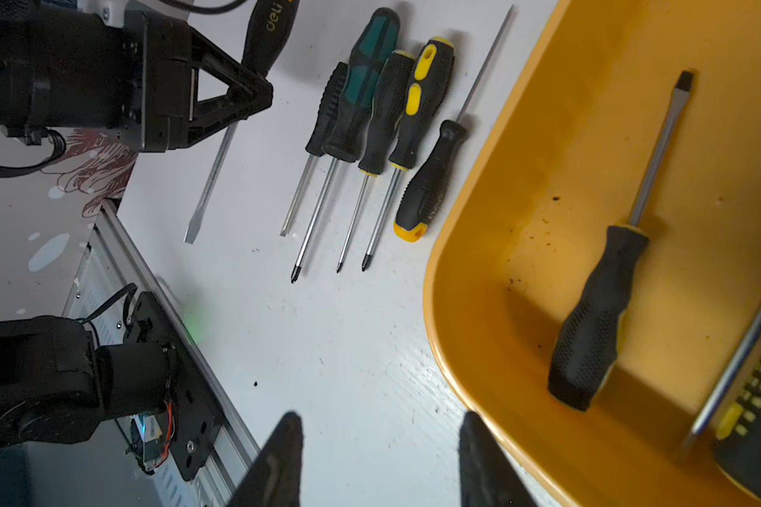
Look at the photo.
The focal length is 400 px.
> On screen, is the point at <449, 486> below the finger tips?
yes
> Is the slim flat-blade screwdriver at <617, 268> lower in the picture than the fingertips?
no
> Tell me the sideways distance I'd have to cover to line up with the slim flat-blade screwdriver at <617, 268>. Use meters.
0.109 m right
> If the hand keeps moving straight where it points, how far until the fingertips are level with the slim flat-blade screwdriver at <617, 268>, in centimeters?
8.8 cm
